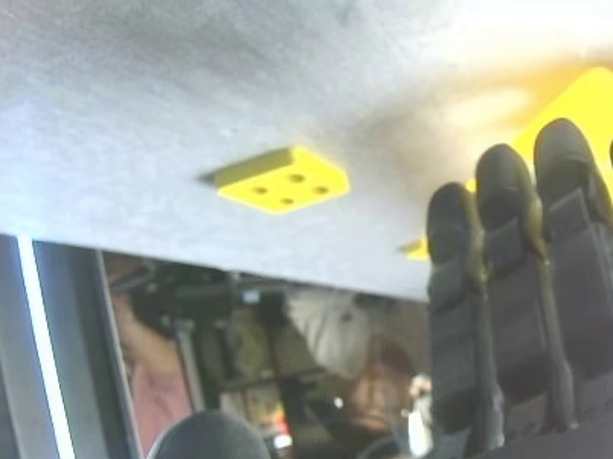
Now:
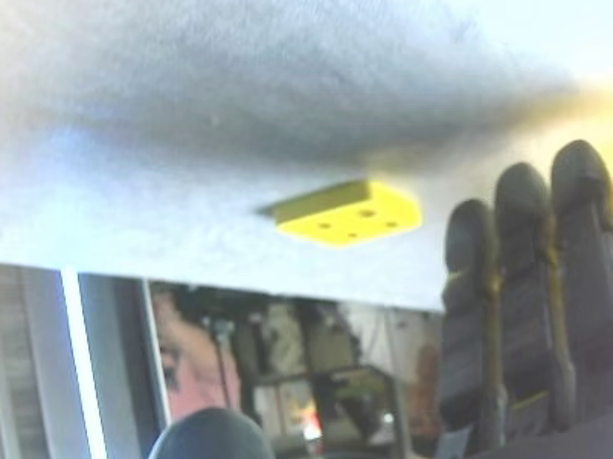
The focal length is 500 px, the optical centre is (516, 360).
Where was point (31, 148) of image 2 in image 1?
[5, 113]
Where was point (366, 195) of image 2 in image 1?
[295, 158]
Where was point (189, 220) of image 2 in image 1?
[140, 186]
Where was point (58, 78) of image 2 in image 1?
[29, 51]
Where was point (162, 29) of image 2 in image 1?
[110, 11]
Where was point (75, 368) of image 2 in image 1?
[38, 349]
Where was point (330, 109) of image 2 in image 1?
[250, 79]
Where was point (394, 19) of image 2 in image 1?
[289, 3]
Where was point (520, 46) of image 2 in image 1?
[397, 25]
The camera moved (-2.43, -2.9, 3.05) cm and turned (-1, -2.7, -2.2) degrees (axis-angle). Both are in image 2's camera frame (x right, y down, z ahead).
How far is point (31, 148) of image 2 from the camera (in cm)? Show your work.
Match in image 1: (5, 113)
Lens distortion: too large to triangulate
Depth by eye ≈ 11.0 cm
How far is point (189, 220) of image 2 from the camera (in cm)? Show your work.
Match in image 1: (140, 186)
Lens distortion: small
Corrected for the turn = (140, 186) rotated by (1, 2.7, 2.2) degrees = (180, 169)
Disparity in y = 169 − 220 = -51 px
Pixels from centre = 169 − 360 = -191 px
Depth = (focal length × move down − pixels from centre × move ahead) / disparity = (500 × (-2.9) − (-191) × 3.05) / (-51) = (-1450 − (-582.55)) / (-51) = -867.45 / (-51) = 17.0 cm
